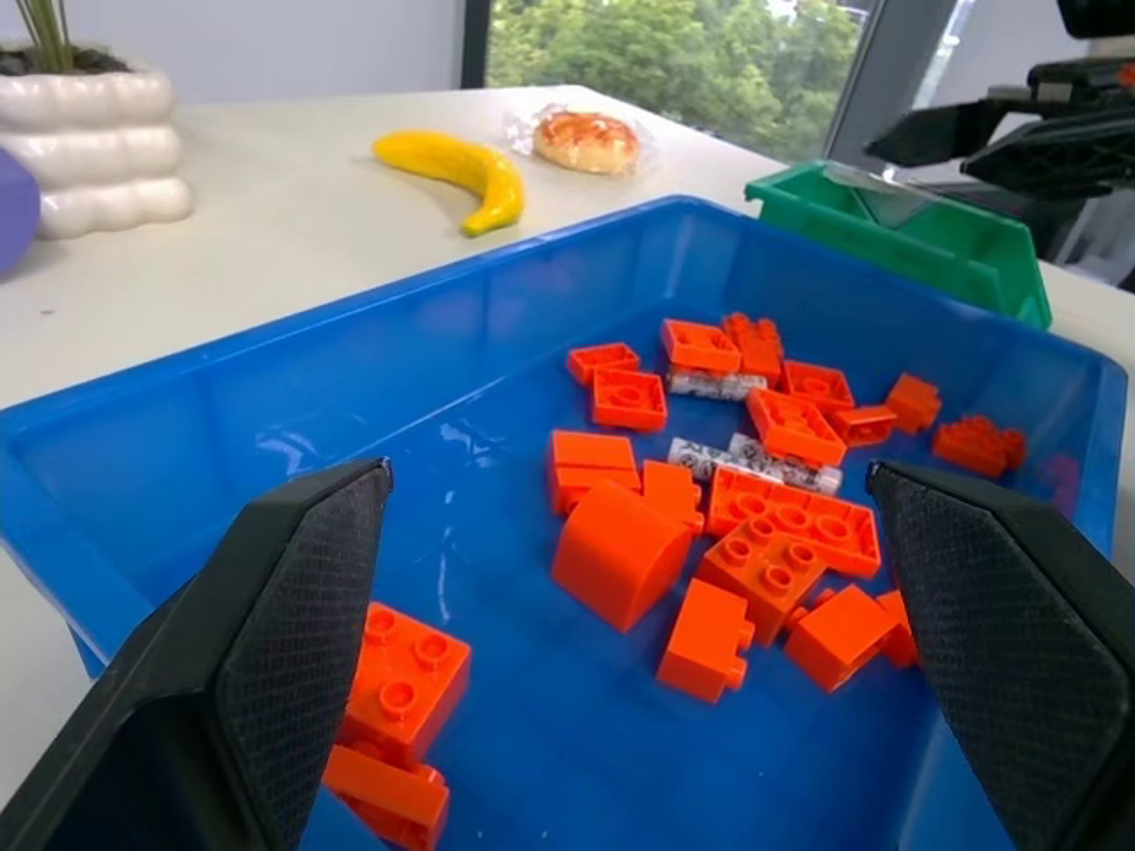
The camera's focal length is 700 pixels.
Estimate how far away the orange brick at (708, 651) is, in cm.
21.2
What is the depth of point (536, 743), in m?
0.183
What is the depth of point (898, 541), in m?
0.093
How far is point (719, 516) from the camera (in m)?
0.249
